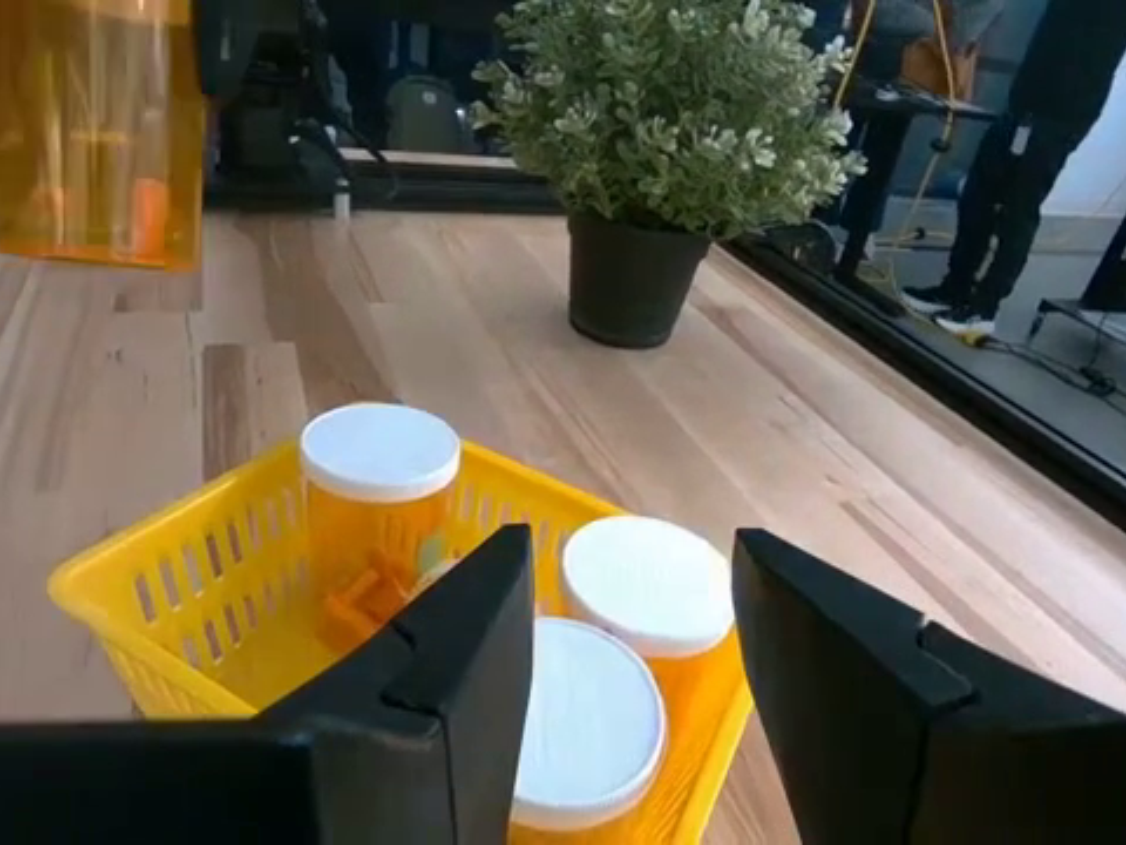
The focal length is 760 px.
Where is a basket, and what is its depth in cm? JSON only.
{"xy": [186, 590], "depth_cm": 20.6}
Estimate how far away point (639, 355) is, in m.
0.456
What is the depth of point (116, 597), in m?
0.185
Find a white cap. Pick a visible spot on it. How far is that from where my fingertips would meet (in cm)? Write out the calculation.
Where the fingertips would meet: pixel (646, 554), depth ≈ 10.9 cm
White cap: pixel (378, 449), depth ≈ 21.4 cm
Forward = object depth − fingertip depth = 21.4 − 10.9 = 10.5 cm
Right of the fingertips ≈ -6.5 cm
Down from the fingertips ≈ -1.1 cm
Distance = √(forward² + right² + down²) = √(10.5² + (-6.5)² + (-1.1)²) = 12.4 cm
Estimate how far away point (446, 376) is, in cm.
39.7
